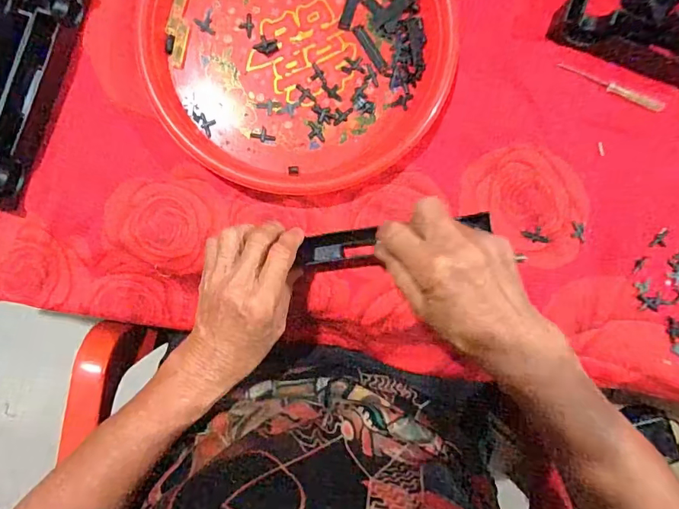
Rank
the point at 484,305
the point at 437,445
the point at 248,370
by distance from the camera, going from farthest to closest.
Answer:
1. the point at 437,445
2. the point at 248,370
3. the point at 484,305

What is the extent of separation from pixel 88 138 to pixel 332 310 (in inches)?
10.09

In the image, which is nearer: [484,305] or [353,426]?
[484,305]

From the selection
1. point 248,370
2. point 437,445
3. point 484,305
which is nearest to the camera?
point 484,305

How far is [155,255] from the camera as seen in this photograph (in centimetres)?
37.6

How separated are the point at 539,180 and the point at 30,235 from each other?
1.415ft

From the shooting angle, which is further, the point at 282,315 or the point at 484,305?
the point at 282,315

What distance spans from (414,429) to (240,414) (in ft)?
0.462

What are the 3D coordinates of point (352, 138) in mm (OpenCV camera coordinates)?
(8, -99, 393)

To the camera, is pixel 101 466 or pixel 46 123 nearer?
pixel 101 466

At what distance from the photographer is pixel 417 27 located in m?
0.397

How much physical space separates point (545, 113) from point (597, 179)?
0.071m

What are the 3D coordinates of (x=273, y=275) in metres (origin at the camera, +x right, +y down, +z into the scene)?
(-0.049, 0.015, 0.322)

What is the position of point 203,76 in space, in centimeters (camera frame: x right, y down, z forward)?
(-11.7, -15.1, 37.5)

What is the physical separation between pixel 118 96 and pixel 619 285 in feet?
1.480

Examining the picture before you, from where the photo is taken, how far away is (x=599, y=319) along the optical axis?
41.4cm

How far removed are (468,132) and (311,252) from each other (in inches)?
6.74

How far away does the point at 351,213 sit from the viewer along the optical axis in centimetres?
39.9

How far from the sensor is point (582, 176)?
0.419 m

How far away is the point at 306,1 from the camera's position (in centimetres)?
38.6

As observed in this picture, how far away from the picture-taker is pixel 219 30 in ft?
1.235

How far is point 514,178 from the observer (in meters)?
0.408

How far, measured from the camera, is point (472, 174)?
0.410 m
